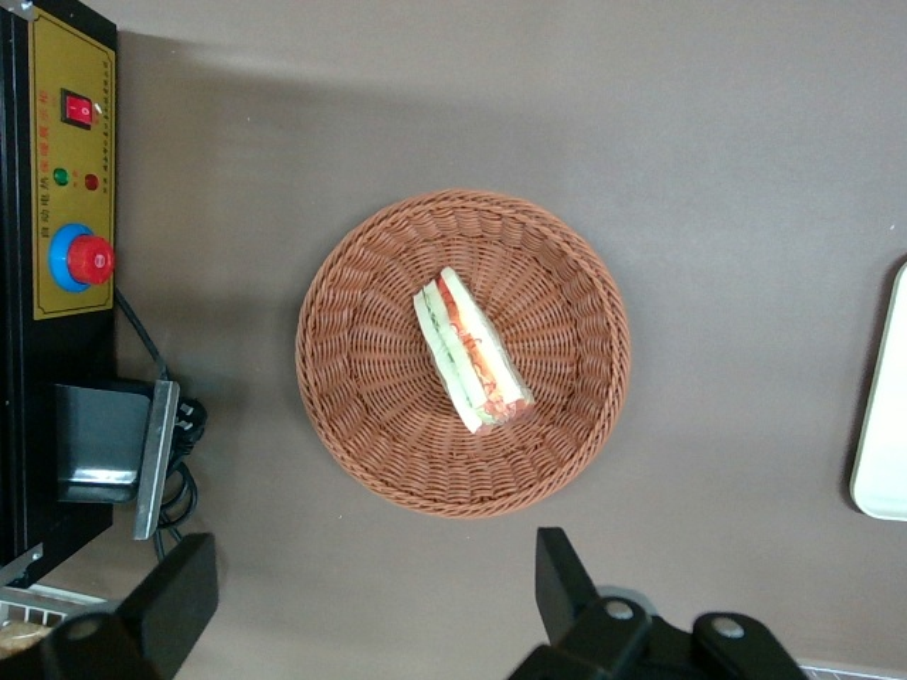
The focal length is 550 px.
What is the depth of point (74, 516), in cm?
50.9
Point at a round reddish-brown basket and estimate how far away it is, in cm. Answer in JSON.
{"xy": [356, 398], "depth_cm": 53.1}
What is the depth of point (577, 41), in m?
0.486
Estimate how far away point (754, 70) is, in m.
0.485
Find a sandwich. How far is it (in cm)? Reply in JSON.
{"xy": [471, 356], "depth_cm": 43.6}
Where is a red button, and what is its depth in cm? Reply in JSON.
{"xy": [91, 182], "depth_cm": 47.5}
